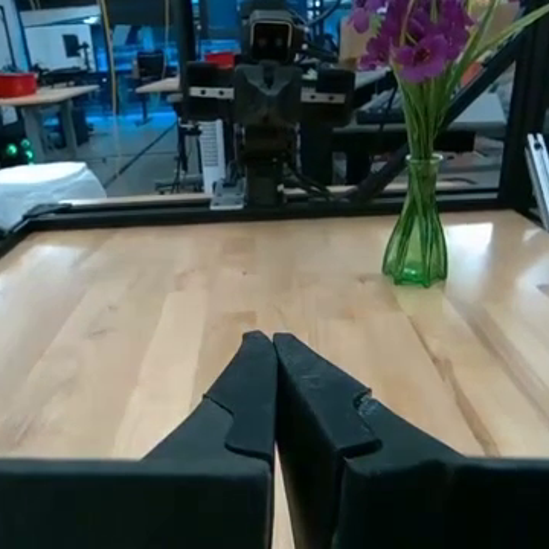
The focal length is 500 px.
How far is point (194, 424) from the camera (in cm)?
6.7
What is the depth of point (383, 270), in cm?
54.7
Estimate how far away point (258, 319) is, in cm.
47.4
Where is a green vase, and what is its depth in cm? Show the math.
Pixel: (414, 261)
Opposite edges: (409, 159), (416, 284)
Size in pixels = sqrt((416 - 409)**2 + (284 - 159)**2) = 125 px
Physical size ~ 12.8 cm
Distance from the camera = focal length * physical size / size in pixels = 500 * 12.8 / 125 = 51.2 cm
